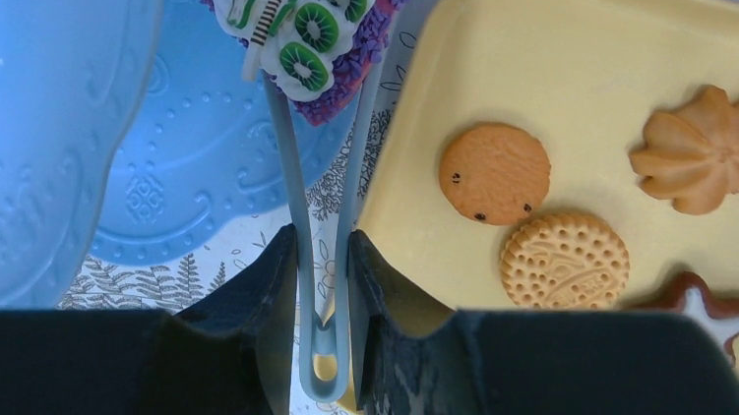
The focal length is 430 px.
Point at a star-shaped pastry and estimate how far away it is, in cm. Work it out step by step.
Position in the image: (685, 163)
Edge pixels: (671, 111), (718, 206)
Size in pixels = √((718 - 671)² + (206 - 111)²) = 106 px
True size ≈ 3.9 cm
Depth = focal length × true size / size in pixels = 430 × 3.9 / 106 = 15.8 cm
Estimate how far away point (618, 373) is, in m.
0.03
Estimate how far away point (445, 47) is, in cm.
15.9
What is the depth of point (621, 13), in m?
0.14
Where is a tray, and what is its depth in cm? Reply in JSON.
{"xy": [566, 45], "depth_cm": 15.2}
